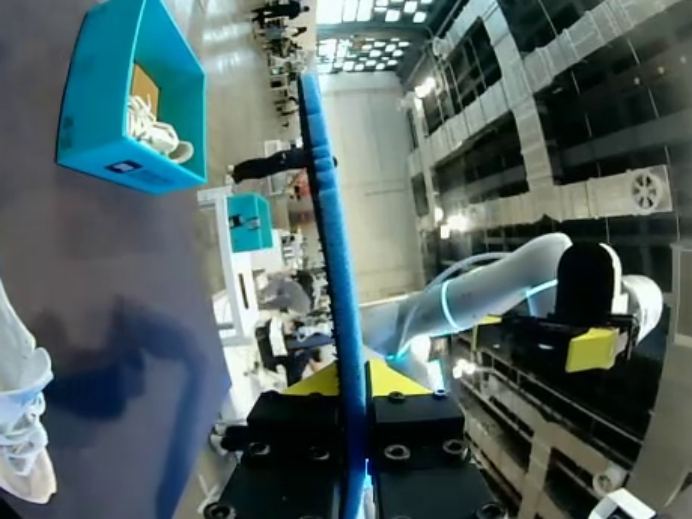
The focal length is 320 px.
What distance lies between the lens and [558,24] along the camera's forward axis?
3.625 metres

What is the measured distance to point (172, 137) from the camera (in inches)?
20.16

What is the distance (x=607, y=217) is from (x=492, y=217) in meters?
2.979

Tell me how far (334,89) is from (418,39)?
312.9cm

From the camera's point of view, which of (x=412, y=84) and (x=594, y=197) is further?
(x=412, y=84)

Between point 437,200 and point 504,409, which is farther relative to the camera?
point 437,200

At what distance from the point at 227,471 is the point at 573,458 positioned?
6.408 m

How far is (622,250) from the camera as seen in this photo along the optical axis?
377.1 cm

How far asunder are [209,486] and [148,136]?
8.147 ft

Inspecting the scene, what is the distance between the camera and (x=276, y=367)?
3945 mm

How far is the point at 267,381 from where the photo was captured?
154.71 inches

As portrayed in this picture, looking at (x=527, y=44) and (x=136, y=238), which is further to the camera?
(x=527, y=44)

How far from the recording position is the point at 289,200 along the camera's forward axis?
8.234 metres

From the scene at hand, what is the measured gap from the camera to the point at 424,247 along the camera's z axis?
8.932 meters

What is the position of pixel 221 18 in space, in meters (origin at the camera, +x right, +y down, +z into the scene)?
(-1.999, -3.684, 3.615)

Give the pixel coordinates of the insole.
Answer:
[333,217]

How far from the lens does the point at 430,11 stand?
23.076 feet

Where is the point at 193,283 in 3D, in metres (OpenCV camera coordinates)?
(-0.445, 0.075, 0.852)
